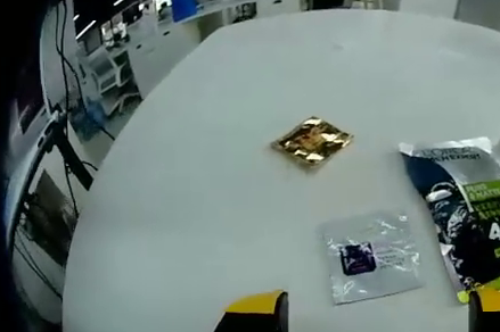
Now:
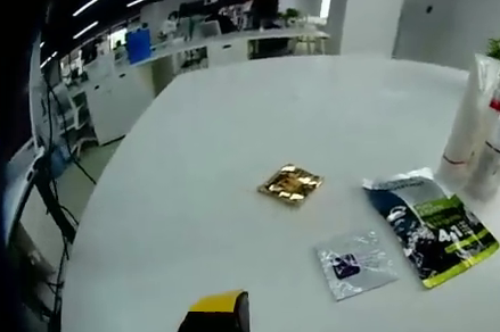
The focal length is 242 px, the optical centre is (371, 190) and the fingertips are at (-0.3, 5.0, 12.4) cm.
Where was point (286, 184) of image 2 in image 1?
[305, 141]
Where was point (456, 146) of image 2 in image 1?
out of view
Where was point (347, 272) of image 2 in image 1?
[359, 267]
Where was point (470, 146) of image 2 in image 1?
out of view
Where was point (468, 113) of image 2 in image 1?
out of view
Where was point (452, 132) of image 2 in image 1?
out of view
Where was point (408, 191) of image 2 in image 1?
[458, 164]
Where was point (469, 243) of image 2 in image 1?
out of view
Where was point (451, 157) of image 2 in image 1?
out of view
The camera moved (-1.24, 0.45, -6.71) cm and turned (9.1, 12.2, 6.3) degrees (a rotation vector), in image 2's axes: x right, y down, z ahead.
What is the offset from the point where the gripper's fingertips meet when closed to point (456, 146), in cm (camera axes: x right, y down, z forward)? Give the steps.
In image 1: out of view, so can't triangulate
Estimated depth ≈ 31.6 cm
Right of the camera ≈ 11.7 cm
Down from the camera ≈ -6.2 cm
Offset = (right, down, depth) - fingertips = (11.7, -6.2, 31.6) - (-0.3, 5.0, 12.4) = (12.0, -11.2, 19.2) cm
Between the fingers? no
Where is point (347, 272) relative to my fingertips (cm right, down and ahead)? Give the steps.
In image 1: (359, 267)
Lens distortion: small
Corrected for the turn = (359, 267) rotated by (-9.1, -12.2, -6.3) degrees = (315, 319)
Parallax in y = 319 - 272 = 47 px
Pixels from centre = 319 - 190 = 129 px
Depth = (focal length * move down - pixels from centre * move ahead) / parallax = (242 * 0.45 - 129 * (-6.71)) / 47 = (108.9 - (-865.59)) / 47 = 974.49 / 47 = 20.7 cm
Right of the camera ≈ -2.1 cm
Down from the camera ≈ 7.3 cm
Offset = (right, down, depth) - fingertips = (-2.1, 7.3, 20.7) - (-0.3, 5.0, 12.4) = (-1.8, 2.3, 8.3) cm
Between the fingers? no
